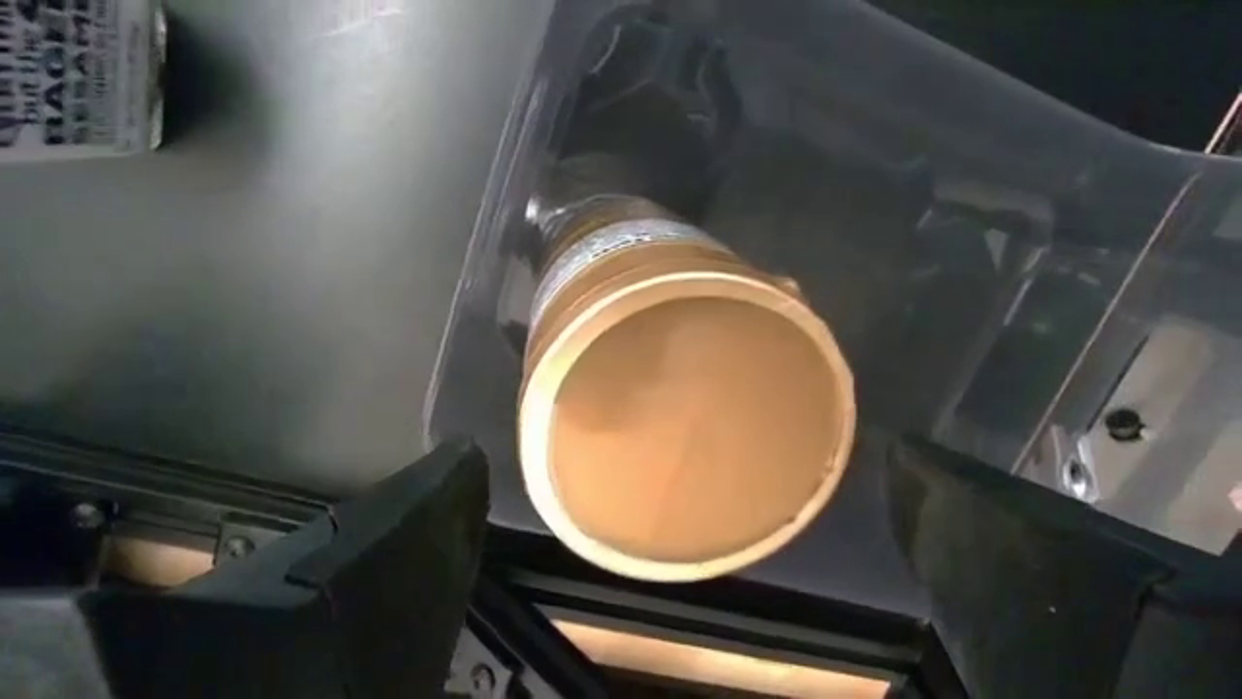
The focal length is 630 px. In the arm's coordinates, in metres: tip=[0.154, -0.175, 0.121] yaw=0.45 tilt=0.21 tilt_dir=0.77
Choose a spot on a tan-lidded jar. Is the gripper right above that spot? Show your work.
Tan-lidded jar: pixel (678, 420)
Spot straight below the gripper: (674, 453)
Error right in the picture ≈ 0.001 m
Error up in the picture ≈ 0.006 m
Picture right, in the arm's axes = (cos(yaw), sin(yaw)) = (cos(0.45), sin(0.45)) = (0.900, 0.435)
Picture up, in the arm's axes = (-sin(yaw), cos(yaw)) = (-0.435, 0.900)
Move = error right × picture right + error up × picture up = 0.001 × (0.900, 0.435) + 0.006 × (-0.435, 0.900) = (-0.002, 0.006) m
Goal = tip + move = (0.154, -0.175) + (-0.002, 0.006) = (0.152, -0.169) m
Distance to move = √((-0.002)² + 0.006²) = 0.006 m
Lined up (within 0.02 m)? 0.006 < 0.02, so yes
